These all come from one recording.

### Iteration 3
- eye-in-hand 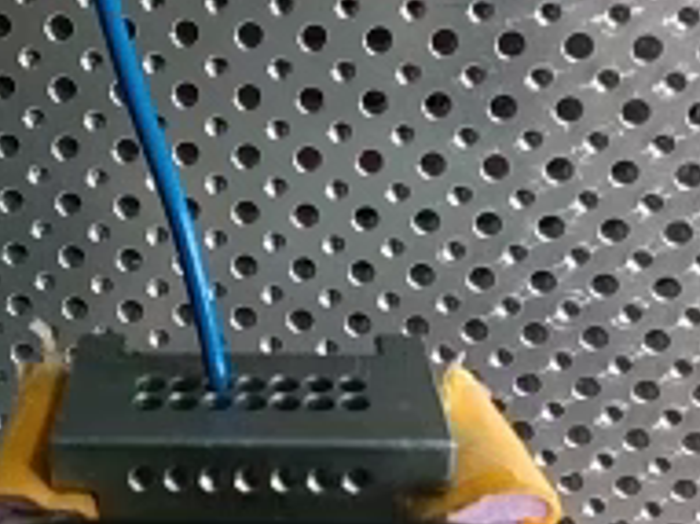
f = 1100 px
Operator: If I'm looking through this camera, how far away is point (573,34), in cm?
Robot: 34.3 cm

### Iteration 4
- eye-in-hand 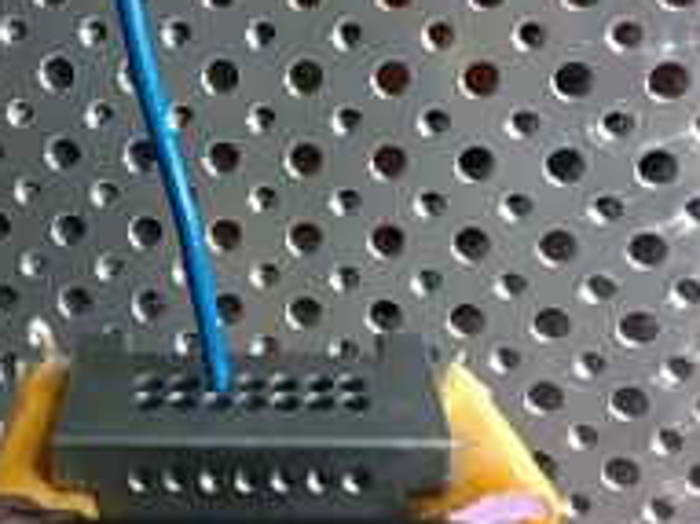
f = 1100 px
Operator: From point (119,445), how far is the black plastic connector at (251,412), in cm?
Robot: 1.4 cm
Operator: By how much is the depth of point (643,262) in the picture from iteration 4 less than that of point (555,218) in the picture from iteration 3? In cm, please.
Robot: 10.1 cm
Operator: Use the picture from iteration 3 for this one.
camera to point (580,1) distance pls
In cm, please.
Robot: 33.8 cm

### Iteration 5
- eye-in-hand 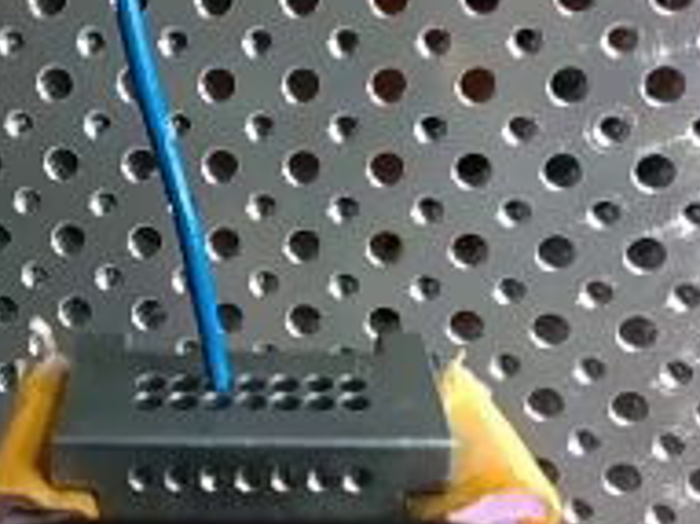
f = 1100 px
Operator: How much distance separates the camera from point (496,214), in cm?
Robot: 26.7 cm
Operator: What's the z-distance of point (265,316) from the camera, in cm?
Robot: 28.0 cm

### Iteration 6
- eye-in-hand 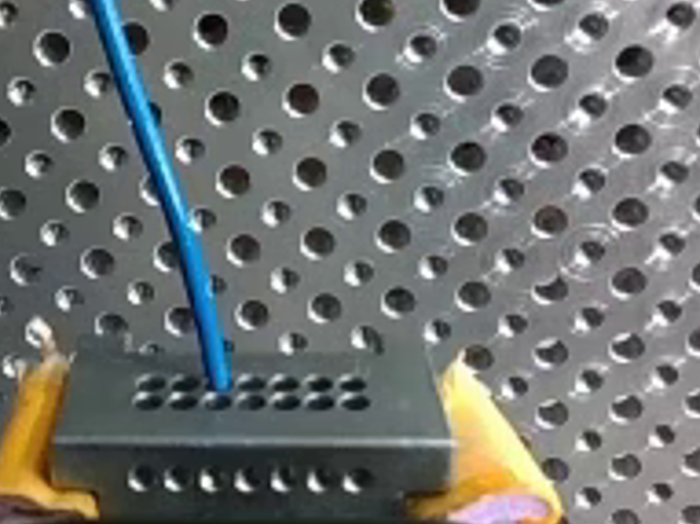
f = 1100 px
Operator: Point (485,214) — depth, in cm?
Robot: 29.3 cm
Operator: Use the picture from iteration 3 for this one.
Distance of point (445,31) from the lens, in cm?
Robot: 34.5 cm
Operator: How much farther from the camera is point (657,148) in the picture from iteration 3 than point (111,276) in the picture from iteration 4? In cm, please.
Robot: 8.2 cm
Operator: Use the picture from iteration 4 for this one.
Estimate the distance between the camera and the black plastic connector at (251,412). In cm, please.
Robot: 11.5 cm
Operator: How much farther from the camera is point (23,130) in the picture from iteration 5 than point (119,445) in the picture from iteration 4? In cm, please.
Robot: 15.7 cm
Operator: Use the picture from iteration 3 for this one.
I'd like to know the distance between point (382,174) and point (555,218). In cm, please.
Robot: 5.9 cm
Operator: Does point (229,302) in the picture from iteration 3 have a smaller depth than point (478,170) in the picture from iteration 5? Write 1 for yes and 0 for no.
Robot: 0
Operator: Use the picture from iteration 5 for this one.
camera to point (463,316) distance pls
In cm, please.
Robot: 28.1 cm
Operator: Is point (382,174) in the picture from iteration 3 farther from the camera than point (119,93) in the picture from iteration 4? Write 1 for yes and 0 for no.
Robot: 1
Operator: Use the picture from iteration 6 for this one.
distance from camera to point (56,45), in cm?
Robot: 27.1 cm
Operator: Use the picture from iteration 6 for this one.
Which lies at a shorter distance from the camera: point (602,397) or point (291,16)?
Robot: point (291,16)
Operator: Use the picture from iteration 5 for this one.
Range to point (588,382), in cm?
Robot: 28.1 cm
